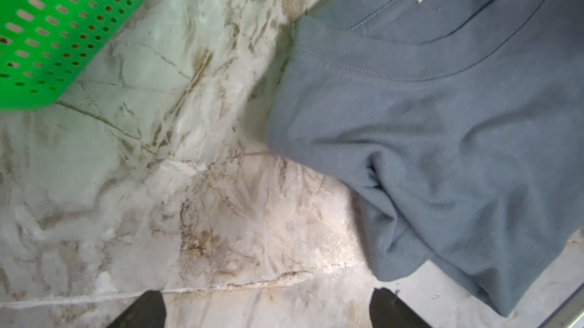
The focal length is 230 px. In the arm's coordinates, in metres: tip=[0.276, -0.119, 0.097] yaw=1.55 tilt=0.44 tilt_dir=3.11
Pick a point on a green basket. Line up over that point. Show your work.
Green basket: pixel (13, 26)
Going straight down, the gripper lands at: (269, 234)
Offset right in the image ≈ -0.114 m
Offset up in the image ≈ 0.110 m
Image right, in the arm's axes = (cos(yaw), sin(yaw)) = (cos(1.55), sin(1.55)) = (0.021, 1.000)
Image up, in the arm's axes = (-sin(yaw), cos(yaw)) = (-1.000, 0.021)
Move = offset right * image right + offset up * image up = -0.114 * (0.021, 1.000) + 0.110 * (-1.000, 0.021) = (-0.112, -0.112) m
New position = tip + move = (0.276, -0.119) + (-0.112, -0.112) = (0.164, -0.231) m
Length of the move = sqrt((-0.112)^2 + (-0.112)^2) = 0.158 m
Already lined up (within 0.02 m)? 0.158 >= 0.02, so no
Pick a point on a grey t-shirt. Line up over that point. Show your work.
Grey t-shirt: pixel (445, 116)
Going straight down, the gripper lands at: (269, 234)
Offset right in the image ≈ 0.121 m
Offset up in the image ≈ 0.083 m
Image right, in the arm's axes = (cos(yaw), sin(yaw)) = (cos(1.55), sin(1.55)) = (0.021, 1.000)
Image up, in the arm's axes = (-sin(yaw), cos(yaw)) = (-1.000, 0.021)
Move = offset right * image right + offset up * image up = 0.121 * (0.021, 1.000) + 0.083 * (-1.000, 0.021) = (-0.080, 0.123) m
New position = tip + move = (0.276, -0.119) + (-0.080, 0.123) = (0.196, 0.004) m
Length of the move = sqrt((-0.080)^2 + 0.123^2) = 0.147 m
Already lined up (within 0.02 m)? 0.147 >= 0.02, so no
